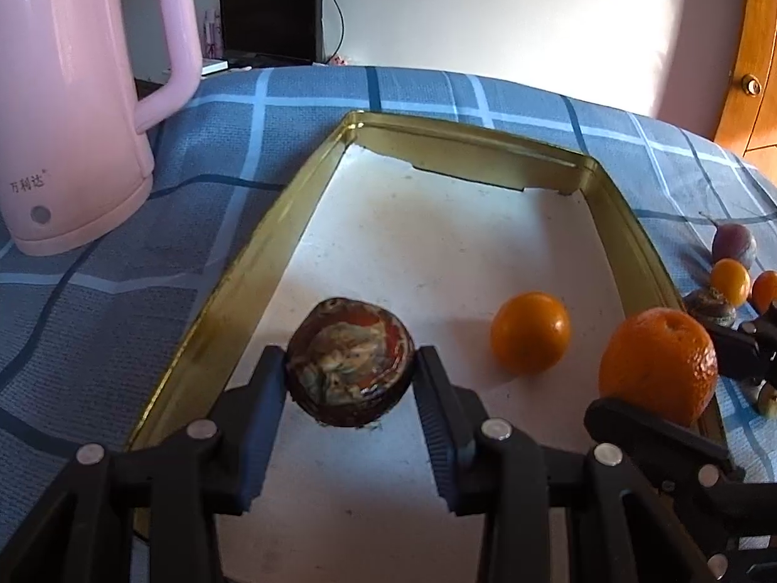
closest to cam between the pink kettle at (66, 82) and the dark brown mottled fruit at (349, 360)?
dark brown mottled fruit

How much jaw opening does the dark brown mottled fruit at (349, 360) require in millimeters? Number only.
37

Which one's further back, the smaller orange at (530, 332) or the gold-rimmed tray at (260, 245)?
gold-rimmed tray

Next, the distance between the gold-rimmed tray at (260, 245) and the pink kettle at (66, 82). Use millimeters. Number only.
173

